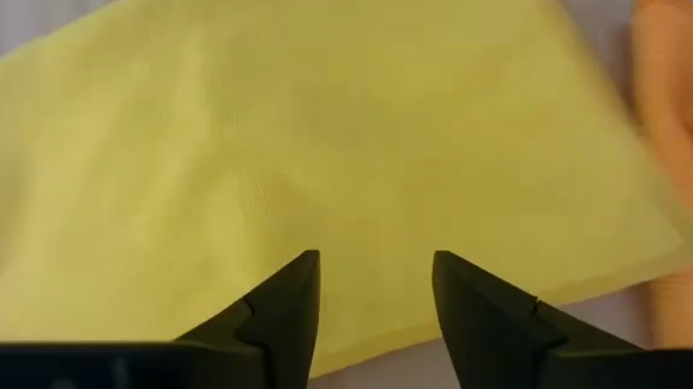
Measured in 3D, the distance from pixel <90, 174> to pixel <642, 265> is 23.4 cm.
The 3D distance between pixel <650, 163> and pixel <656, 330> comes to 5.8 cm.
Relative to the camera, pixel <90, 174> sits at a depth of 18.7 cm.
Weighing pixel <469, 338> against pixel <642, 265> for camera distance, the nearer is pixel <469, 338>.
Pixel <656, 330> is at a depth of 12.3 cm.
